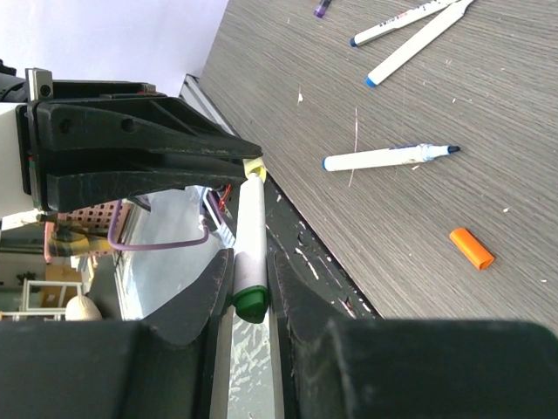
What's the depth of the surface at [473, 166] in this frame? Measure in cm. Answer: About 27.9 cm from the camera.
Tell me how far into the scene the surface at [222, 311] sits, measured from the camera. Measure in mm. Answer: Estimated at 87 mm.
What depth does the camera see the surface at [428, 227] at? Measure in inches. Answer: Approximately 11.8 in.
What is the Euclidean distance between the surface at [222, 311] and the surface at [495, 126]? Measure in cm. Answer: approx 25.9 cm
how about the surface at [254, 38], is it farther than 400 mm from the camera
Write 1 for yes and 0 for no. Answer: 1
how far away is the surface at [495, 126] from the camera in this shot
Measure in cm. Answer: Roughly 27.0 cm.
